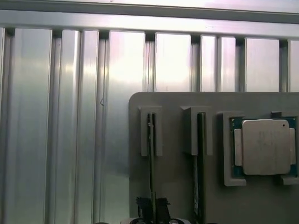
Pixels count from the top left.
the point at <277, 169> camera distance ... 17.0 cm.
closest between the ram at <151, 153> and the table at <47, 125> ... The ram.
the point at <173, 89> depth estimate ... 19.0 cm.
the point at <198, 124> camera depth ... 16.1 cm.
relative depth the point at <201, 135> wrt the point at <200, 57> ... -4.0 cm.
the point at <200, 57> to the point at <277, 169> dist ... 11.0 cm.
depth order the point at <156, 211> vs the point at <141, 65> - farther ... The point at <141, 65>.
